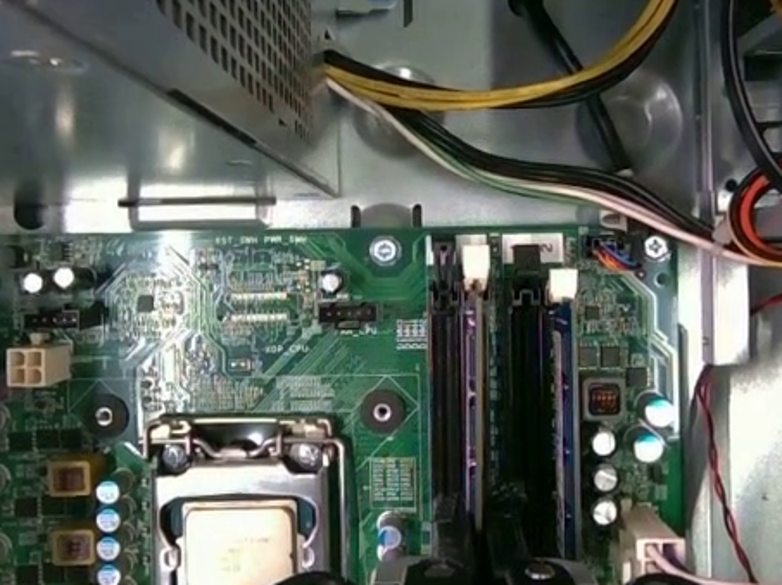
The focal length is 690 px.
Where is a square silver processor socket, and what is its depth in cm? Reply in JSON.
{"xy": [240, 544], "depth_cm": 17.7}
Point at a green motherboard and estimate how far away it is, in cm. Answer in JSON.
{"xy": [42, 354], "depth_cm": 17.4}
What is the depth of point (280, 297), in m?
0.18
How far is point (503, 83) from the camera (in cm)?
19.4
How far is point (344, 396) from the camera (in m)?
0.18
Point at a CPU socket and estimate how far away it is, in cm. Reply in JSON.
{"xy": [249, 509], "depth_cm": 17.7}
